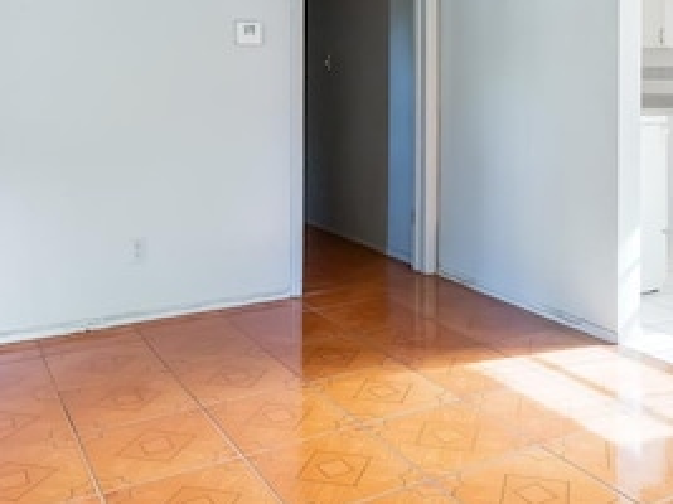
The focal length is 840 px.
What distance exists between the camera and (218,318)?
4240 millimetres

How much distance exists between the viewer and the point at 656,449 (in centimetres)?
260

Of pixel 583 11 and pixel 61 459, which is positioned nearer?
pixel 61 459

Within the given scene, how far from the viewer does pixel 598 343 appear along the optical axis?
3.73 m

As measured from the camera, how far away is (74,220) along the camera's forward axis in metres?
3.99

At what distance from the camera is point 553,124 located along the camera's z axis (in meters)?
4.03

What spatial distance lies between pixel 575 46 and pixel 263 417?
87.3 inches

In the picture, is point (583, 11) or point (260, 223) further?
point (260, 223)

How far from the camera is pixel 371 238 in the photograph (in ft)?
19.4

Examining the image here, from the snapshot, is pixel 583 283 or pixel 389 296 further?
pixel 389 296

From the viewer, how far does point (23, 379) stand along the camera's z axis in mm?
3437

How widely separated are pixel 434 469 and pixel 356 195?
377 centimetres

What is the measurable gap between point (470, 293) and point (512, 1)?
157cm

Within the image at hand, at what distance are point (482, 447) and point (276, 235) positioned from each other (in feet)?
6.95

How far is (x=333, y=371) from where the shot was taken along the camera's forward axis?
11.3 feet

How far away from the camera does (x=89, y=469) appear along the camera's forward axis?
8.55 feet

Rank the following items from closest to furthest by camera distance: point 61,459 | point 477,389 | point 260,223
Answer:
point 61,459, point 477,389, point 260,223

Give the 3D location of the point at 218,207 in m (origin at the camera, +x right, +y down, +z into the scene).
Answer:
(-0.60, -0.23, 4.33)

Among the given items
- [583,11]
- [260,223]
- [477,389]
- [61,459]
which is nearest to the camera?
[61,459]

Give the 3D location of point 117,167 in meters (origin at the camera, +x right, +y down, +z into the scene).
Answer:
(-1.03, -0.40, 4.06)

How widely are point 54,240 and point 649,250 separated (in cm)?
313

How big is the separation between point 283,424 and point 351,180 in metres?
3.47

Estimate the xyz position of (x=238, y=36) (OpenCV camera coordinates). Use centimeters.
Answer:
(-49, -108, 426)
